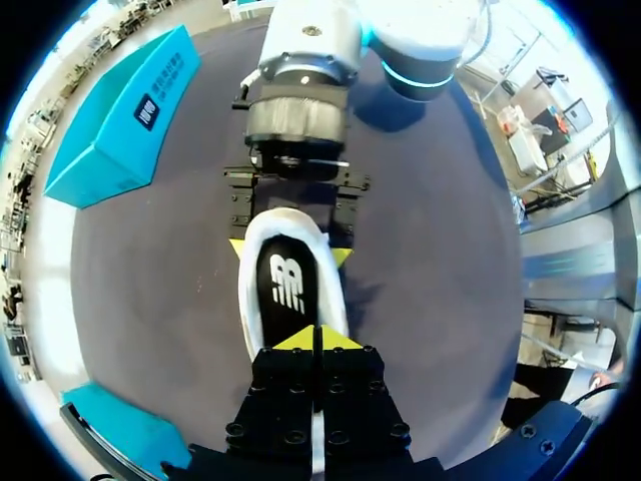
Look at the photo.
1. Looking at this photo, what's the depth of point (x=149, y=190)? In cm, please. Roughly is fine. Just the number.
26
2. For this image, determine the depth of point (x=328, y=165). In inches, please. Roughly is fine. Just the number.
7
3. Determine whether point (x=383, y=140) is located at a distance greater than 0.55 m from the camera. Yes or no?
No.
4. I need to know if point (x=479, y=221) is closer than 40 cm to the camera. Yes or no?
Yes.
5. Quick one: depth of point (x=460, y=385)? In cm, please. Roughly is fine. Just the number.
22
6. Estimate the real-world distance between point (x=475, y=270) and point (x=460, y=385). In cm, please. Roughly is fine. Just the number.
19
